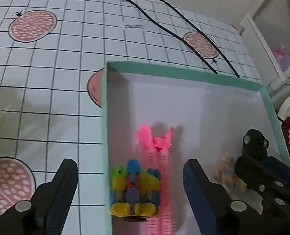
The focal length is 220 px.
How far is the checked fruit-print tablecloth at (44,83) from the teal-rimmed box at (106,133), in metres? 0.099 m
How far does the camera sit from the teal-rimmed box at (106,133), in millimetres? 181 mm
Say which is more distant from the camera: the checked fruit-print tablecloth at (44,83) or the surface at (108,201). the checked fruit-print tablecloth at (44,83)
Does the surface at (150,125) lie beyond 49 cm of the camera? no
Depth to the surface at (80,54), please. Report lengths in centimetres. 25.4 cm
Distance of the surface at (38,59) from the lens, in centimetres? 23.0 cm
